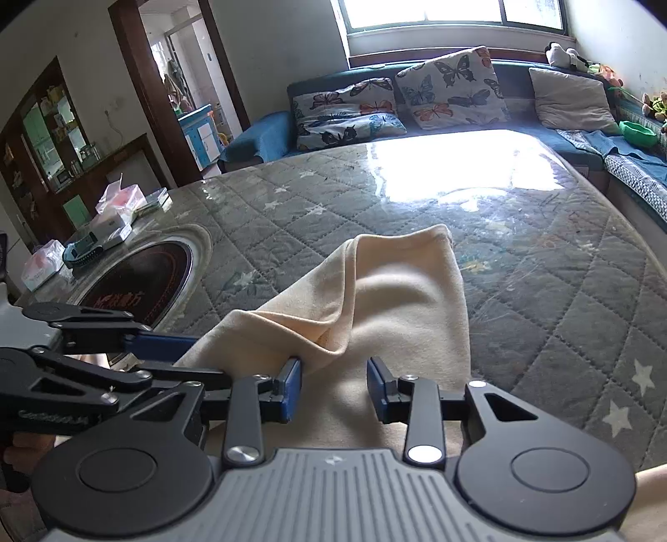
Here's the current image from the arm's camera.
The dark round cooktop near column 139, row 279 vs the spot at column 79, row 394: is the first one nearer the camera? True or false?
False.
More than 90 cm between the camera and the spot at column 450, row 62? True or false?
True.
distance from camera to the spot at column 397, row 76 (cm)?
Around 149.0 cm.
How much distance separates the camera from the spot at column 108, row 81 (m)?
Around 1.620 m.
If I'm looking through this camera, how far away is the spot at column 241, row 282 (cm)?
Around 27.7 cm.
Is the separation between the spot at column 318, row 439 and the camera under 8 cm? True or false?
False.
